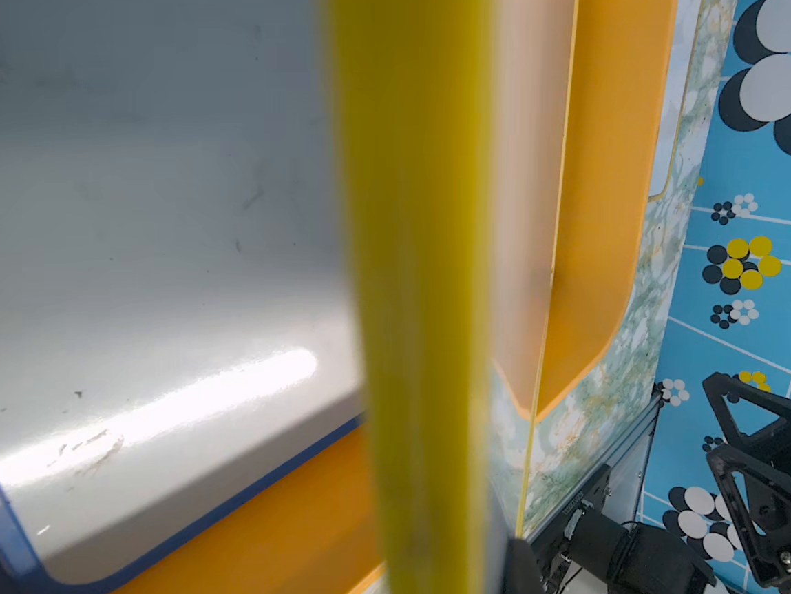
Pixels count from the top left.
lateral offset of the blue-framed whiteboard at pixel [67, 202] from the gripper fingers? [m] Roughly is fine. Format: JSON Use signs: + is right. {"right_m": -0.10}
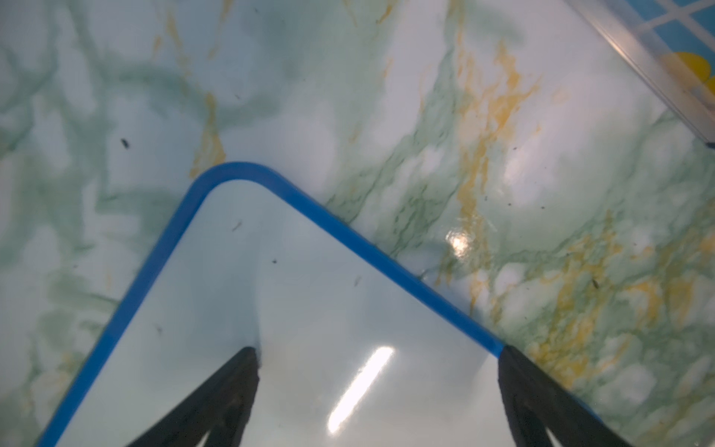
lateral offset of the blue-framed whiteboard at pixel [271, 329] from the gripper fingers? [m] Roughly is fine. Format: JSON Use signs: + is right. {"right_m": -0.04}
